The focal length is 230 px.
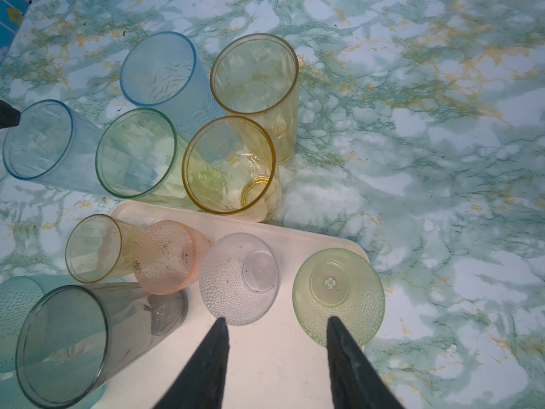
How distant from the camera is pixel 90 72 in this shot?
436 mm

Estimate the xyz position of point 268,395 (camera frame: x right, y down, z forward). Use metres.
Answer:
(-0.004, 0.213, 0.279)

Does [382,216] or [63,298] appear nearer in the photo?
[63,298]

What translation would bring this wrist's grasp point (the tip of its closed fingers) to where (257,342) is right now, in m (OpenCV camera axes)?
(-0.019, 0.114, 0.197)

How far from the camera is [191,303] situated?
317mm

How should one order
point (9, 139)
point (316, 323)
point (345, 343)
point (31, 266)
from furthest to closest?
point (31, 266), point (9, 139), point (316, 323), point (345, 343)

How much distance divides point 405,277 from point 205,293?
0.765ft

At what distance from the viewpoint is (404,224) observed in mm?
291

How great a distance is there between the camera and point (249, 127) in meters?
0.203

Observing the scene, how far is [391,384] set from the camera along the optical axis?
0.262 meters

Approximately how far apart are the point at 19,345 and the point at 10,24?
741mm

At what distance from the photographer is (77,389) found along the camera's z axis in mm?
182

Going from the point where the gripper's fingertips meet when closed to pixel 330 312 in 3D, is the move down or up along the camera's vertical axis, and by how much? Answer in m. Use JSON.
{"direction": "down", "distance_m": 0.037}

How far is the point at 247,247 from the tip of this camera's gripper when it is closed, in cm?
12.5

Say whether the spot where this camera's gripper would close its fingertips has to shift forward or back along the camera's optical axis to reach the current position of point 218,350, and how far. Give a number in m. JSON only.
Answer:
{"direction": "back", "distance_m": 0.020}

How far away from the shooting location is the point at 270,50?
21.6cm

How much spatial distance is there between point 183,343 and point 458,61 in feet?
1.736

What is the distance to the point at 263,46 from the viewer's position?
0.217m

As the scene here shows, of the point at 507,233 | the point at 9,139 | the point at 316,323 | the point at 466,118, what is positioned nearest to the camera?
the point at 316,323

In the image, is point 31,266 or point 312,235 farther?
point 31,266

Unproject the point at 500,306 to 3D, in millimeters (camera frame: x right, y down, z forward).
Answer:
(259, 109, 258)

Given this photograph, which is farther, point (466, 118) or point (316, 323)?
point (466, 118)

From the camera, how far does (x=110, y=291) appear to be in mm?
206

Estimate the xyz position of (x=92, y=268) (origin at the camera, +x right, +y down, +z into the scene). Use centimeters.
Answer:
(-20.7, 6.8, 27.0)

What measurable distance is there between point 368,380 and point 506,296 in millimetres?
314

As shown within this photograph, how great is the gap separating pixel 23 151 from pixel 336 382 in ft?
1.165

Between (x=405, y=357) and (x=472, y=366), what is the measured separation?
68mm
